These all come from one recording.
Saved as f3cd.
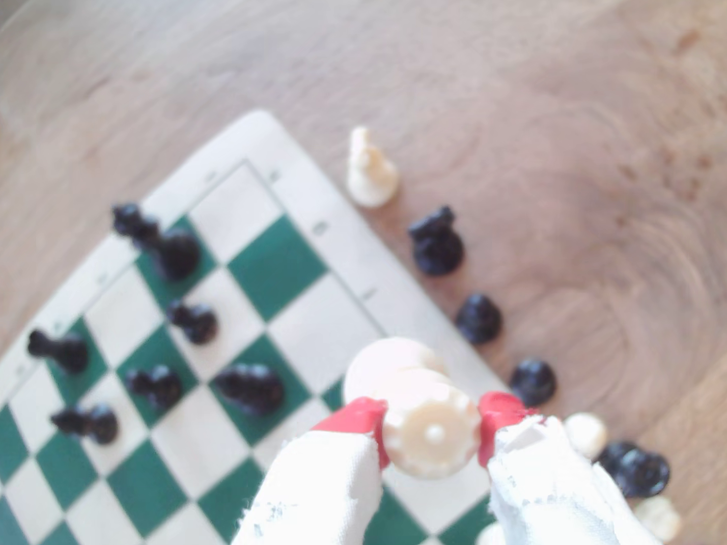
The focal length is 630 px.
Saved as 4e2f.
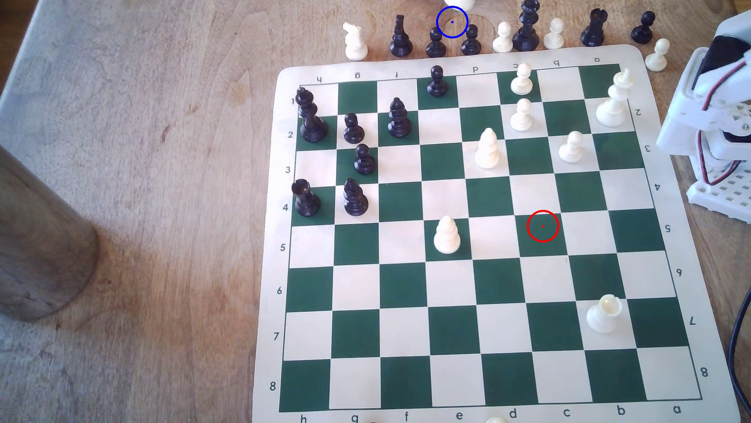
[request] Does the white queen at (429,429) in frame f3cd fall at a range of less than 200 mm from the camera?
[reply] Yes
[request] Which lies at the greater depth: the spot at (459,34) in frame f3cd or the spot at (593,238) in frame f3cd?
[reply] The spot at (459,34) in frame f3cd
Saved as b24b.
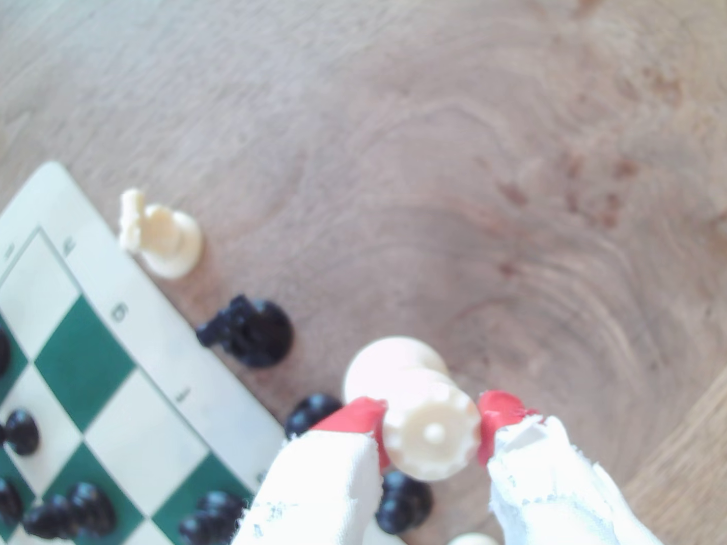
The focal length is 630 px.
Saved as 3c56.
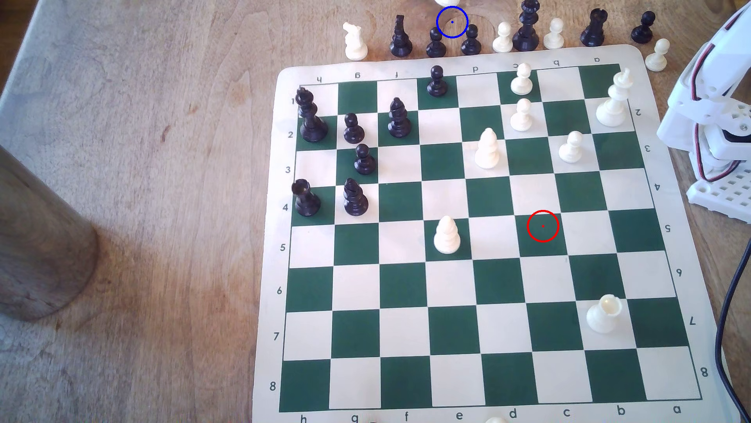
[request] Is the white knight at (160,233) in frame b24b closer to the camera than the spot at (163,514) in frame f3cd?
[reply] Yes
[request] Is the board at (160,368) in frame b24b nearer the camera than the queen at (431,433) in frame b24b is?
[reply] No
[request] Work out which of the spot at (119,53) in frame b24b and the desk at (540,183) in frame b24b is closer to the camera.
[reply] The desk at (540,183) in frame b24b
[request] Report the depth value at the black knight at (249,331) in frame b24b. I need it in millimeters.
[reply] Approx. 174 mm
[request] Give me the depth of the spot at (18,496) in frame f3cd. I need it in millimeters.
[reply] Approx. 268 mm
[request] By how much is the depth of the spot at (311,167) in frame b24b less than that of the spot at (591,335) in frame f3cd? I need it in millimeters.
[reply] 35 mm
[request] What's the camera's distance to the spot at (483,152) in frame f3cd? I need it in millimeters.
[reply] Approx. 273 mm
